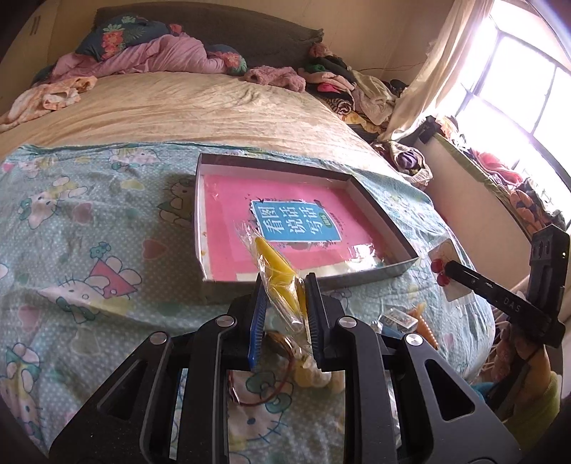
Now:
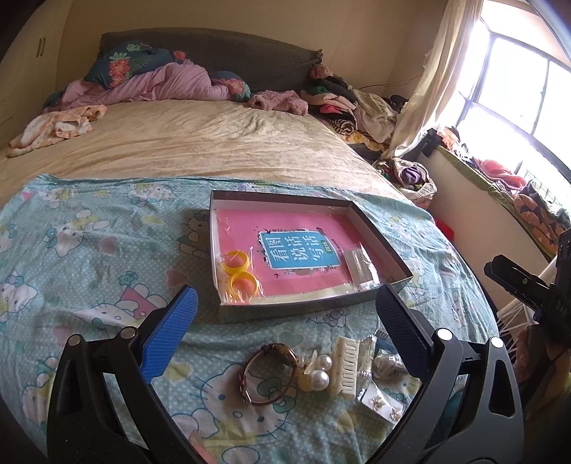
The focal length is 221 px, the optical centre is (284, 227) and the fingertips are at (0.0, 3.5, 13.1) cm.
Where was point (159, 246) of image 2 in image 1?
[137, 213]
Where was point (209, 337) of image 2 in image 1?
[189, 321]
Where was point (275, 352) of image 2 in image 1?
[267, 341]
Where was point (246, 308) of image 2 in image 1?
[232, 285]
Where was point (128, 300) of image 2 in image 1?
[98, 276]
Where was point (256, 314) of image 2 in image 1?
[245, 293]
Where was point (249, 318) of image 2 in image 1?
[237, 298]
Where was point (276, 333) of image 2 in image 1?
[269, 317]
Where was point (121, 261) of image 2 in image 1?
[94, 231]
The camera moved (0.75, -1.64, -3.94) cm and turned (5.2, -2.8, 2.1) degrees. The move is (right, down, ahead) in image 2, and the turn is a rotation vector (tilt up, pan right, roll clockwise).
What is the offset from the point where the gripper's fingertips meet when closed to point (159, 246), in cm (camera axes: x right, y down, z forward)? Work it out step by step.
Match in image 1: (137, 213)
Lens distortion: too large to triangulate
Depth: about 26.8 cm
Right of the camera: about -17.3 cm
Down from the camera: about 2.6 cm
From the fingertips = (right, down, depth) - fingertips = (-17.3, 2.6, 26.8) - (0.0, 3.5, 13.1) = (-17.3, -0.9, 13.7) cm
Between the fingers? no
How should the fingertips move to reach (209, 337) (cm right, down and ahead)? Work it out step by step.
Match in image 1: (189, 321)
Lens distortion: too large to triangulate
Depth: about 19.1 cm
Right of the camera: about -7.5 cm
Down from the camera: about 10.9 cm
From the fingertips = (right, down, depth) - fingertips = (-7.5, 10.9, 19.1) - (0.0, 3.5, 13.1) = (-7.5, 7.4, 6.0) cm
Between the fingers? no
